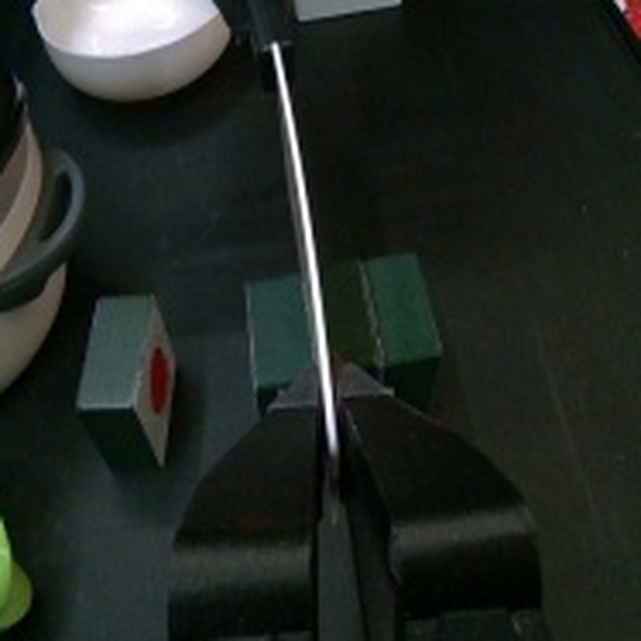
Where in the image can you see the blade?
[293, 193]

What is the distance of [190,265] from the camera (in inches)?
10.36

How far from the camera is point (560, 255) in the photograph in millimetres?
254

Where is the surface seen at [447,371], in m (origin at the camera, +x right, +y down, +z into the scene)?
(0.053, 0.016, 0.228)

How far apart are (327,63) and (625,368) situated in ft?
0.700

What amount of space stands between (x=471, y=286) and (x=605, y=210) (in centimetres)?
8.0

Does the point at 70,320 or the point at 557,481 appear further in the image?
the point at 70,320

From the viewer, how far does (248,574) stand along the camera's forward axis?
72 millimetres

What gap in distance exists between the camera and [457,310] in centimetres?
24.3

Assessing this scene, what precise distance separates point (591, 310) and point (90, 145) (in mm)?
275

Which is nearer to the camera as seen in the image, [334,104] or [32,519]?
[32,519]

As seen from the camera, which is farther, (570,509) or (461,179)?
(461,179)

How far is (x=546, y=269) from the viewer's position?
9.87 inches

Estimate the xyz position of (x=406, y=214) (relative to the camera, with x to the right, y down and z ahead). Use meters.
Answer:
(0.043, -0.040, 0.271)

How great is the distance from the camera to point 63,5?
0.349 m

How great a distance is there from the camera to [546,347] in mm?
232

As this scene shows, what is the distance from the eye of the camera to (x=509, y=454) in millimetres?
210

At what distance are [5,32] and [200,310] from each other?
0.260 meters
